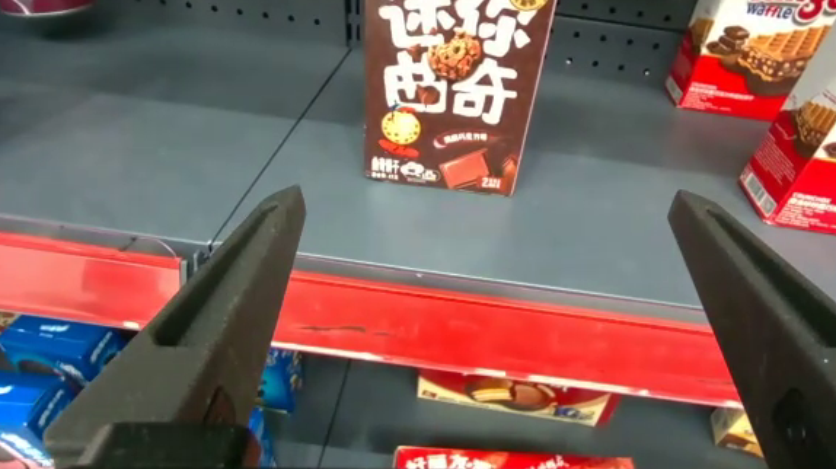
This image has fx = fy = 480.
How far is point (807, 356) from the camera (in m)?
0.075
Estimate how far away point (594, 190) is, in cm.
26.9
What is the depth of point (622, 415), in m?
0.532
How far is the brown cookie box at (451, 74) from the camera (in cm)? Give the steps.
Physical size ≈ 8.1 cm
Edges: (366, 74), (538, 75)
Apparent size = √((538 - 366)² + (75 - 74)²) = 172 px
Distance = focal length · physical size / apparent size = 480 · 8.1 / 172 = 22.6 cm
